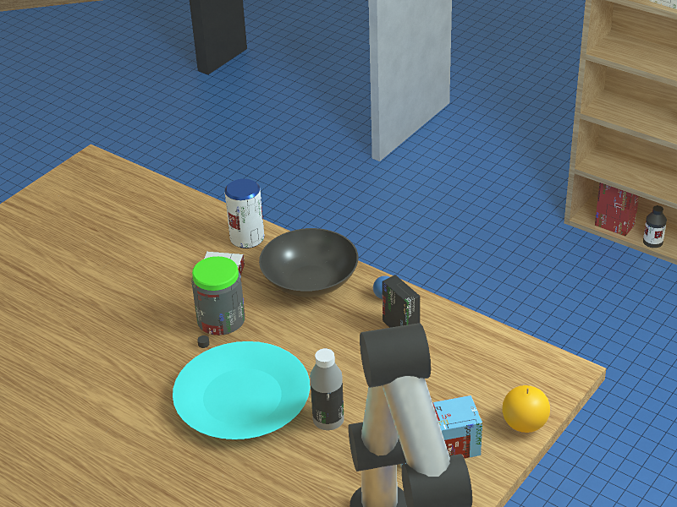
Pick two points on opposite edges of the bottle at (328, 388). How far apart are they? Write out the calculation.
Real size ≈ 4.9 cm
Opposite edges: (310, 390), (341, 388)
Size in the image = sqrt((341 - 310)^2 + (390 - 388)^2) = 31 px
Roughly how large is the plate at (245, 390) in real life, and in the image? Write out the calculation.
Real size ≈ 22.6 cm
Opposite edges: (173, 390), (309, 390)
Size in the image = 309 - 173 = 136 px
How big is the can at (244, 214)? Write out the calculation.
Real size ≈ 13.2 cm
Opposite edges: (241, 179), (248, 247)
Size in the image = sqrt((248 - 241)^2 + (247 - 179)^2) = 68 px
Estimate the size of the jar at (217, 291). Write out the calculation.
Real size ≈ 13.6 cm
Opposite edges: (213, 257), (223, 334)
Size in the image = sqrt((223 - 213)^2 + (334 - 257)^2) = 78 px
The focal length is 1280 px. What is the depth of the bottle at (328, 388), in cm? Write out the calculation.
Depth = focal length * real size / size in the image = 1280 * 4.9 / 31 = 202.3 cm
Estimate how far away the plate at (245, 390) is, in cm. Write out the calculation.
Depth = focal length * real size / size in the image = 1280 * 22.6 / 136 = 212.7 cm
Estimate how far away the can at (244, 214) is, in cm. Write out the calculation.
Depth = focal length * real size / size in the image = 1280 * 13.2 / 68 = 248.5 cm
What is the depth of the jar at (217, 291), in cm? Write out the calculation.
Depth = focal length * real size / size in the image = 1280 * 13.6 / 78 = 223.2 cm
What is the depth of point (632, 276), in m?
3.695
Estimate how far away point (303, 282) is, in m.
2.341
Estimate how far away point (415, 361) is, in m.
1.518
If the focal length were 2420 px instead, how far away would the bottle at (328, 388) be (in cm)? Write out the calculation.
Depth = focal length * real size / size in the image = 2420 * 4.9 / 31 = 382.5 cm
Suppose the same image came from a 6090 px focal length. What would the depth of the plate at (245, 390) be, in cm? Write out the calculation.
Depth = focal length * real size / size in the image = 6090 * 22.6 / 136 = 1012.0 cm
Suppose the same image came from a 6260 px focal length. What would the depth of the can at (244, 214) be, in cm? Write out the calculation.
Depth = focal length * real size / size in the image = 6260 * 13.2 / 68 = 1215.2 cm
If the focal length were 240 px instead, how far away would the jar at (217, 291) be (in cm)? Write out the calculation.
Depth = focal length * real size / size in the image = 240 * 13.6 / 78 = 41.8 cm
